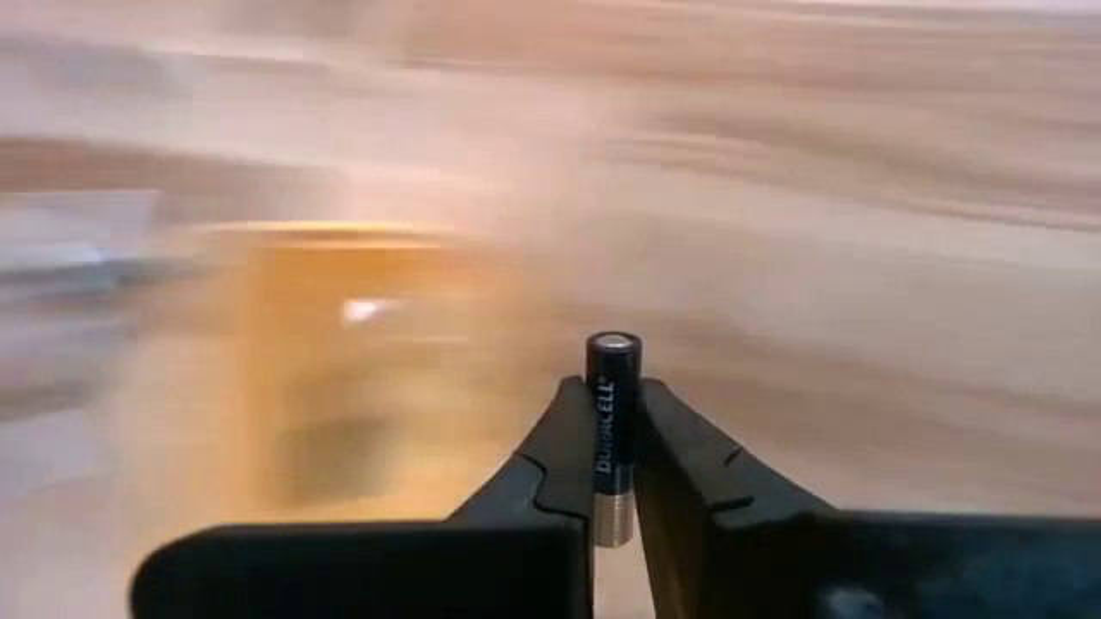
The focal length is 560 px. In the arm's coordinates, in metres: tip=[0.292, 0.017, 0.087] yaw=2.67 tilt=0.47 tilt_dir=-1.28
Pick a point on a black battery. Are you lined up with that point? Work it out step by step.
Black battery: at (615, 413)
Where the gripper would land: (682, 356)
Offset right in the picture ~ 0.003 m
Offset up in the picture ~ 0.000 m
Picture right, in the arm's axes = (cos(yaw), sin(yaw)) = (cos(2.67), sin(2.67)) = (-0.891, 0.454)
Picture up, in the arm's axes = (-sin(yaw), cos(yaw)) = (-0.454, -0.891)
Move = offset right * picture right + offset up * picture up = 0.003 * (-0.891, 0.454) + 0.000 * (-0.454, -0.891) = (-0.003, 0.001) m
Target = tip + move = (0.292, 0.017) + (-0.003, 0.001) = (0.289, 0.018) m
Distance to move = sqrt((-0.003)**2 + 0.001**2) = 0.003 m
Lined up (within 0.02 m)? 0.003 < 0.02, so yes
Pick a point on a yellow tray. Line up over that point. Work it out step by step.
Yellow tray: at (327, 379)
Where the gripper would land: (682, 356)
Offset right in the picture ~ -0.151 m
Offset up in the picture ~ -0.016 m
Picture right, in the arm's axes = (cos(yaw), sin(yaw)) = (cos(2.67), sin(2.67)) = (-0.891, 0.454)
Picture up, in the arm's axes = (-sin(yaw), cos(yaw)) = (-0.454, -0.891)
Move = offset right * picture right + offset up * picture up = -0.151 * (-0.891, 0.454) + (-0.016) * (-0.454, -0.891) = (0.142, -0.054) m
Target = tip + move = (0.292, 0.017) + (0.142, -0.054) = (0.434, -0.037) m
Distance to move = sqrt(0.142**2 + (-0.054)**2) = 0.152 m
Already lined up (within 0.02 m)? 0.152 >= 0.02, so no
